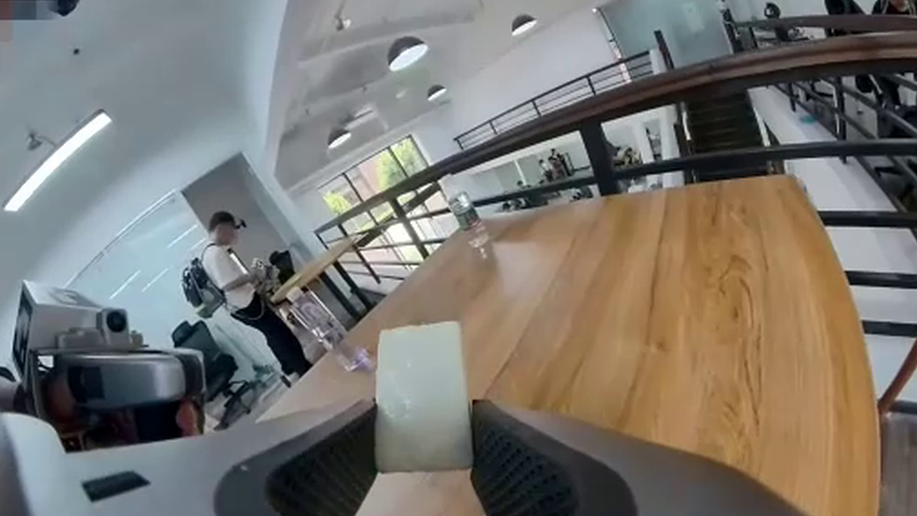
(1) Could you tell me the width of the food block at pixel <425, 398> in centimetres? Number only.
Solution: 3.7
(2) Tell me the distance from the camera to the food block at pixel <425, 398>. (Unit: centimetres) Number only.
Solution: 10.1
